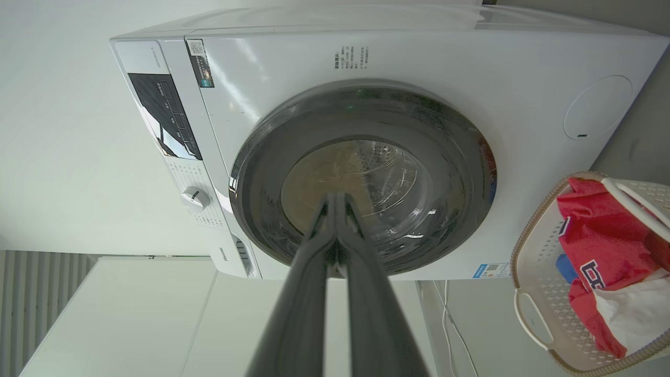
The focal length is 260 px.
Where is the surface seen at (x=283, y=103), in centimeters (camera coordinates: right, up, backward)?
(-7.5, 12.7, -39.9)

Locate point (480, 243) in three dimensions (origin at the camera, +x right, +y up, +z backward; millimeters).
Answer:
(356, -138, -618)

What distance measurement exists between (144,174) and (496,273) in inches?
56.44

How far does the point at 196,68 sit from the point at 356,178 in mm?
344

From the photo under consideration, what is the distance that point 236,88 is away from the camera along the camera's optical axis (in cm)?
38.7

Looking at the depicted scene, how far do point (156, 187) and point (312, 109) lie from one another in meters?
1.198

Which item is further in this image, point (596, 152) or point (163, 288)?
point (163, 288)

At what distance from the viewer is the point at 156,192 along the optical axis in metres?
1.252

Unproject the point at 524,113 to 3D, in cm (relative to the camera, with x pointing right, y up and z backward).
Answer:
(31.1, 11.7, -41.2)

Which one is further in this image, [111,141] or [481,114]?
[111,141]

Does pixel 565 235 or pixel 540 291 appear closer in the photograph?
pixel 565 235

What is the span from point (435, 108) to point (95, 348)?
1.552 meters

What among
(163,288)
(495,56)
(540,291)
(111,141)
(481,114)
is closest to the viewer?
(495,56)

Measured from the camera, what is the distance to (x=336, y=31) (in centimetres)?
34.0

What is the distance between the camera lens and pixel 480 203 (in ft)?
1.563

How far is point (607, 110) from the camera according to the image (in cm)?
40.9

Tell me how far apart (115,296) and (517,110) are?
5.691 feet

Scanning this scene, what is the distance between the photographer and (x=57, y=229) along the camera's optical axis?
4.611 feet

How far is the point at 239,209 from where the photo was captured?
0.492 metres

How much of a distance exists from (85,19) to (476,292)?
1.676 metres

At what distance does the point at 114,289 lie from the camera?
50.17 inches

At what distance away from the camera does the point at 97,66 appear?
0.898m

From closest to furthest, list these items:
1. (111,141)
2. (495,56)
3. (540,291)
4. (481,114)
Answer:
1. (495,56)
2. (481,114)
3. (540,291)
4. (111,141)
